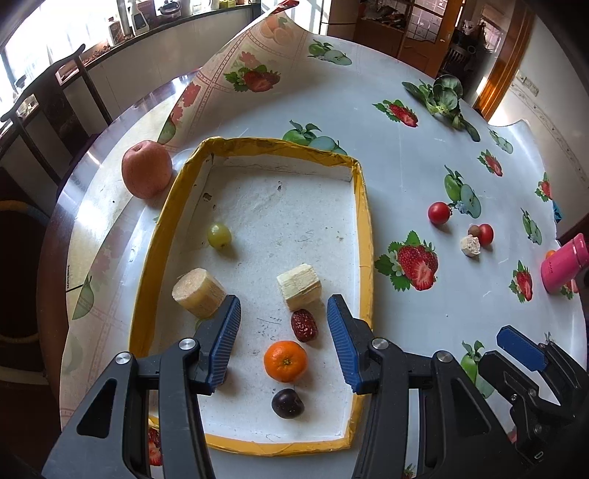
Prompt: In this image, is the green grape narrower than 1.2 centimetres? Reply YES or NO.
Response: NO

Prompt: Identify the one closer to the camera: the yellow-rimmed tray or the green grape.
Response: the green grape

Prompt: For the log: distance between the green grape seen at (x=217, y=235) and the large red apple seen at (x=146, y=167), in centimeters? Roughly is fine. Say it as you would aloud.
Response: thirteen centimetres

